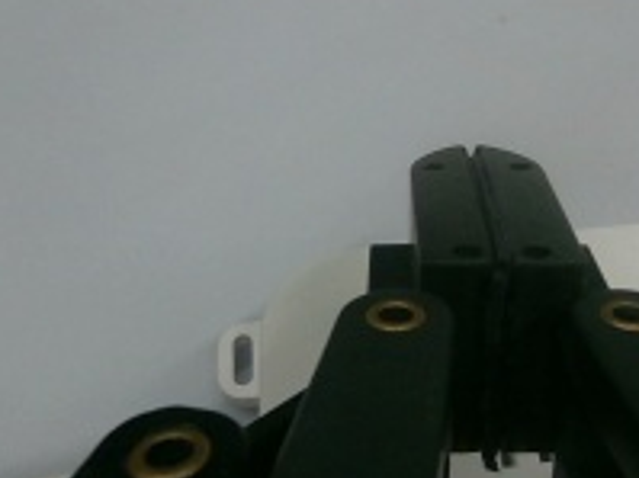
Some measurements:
How far does the spot at pixel x=463, y=348 sit from the spot at pixel x=142, y=171? In centimetres, please.

Roughly 12.8 cm.

Say which is more distant from the camera: the spot at pixel x=463, y=348 or the spot at pixel x=207, y=373.

The spot at pixel x=207, y=373.

Give an estimate of the distance between the spot at pixel x=496, y=142 and the spot at pixel x=207, y=373. In centimetres, please.

Roughly 9.4 cm.

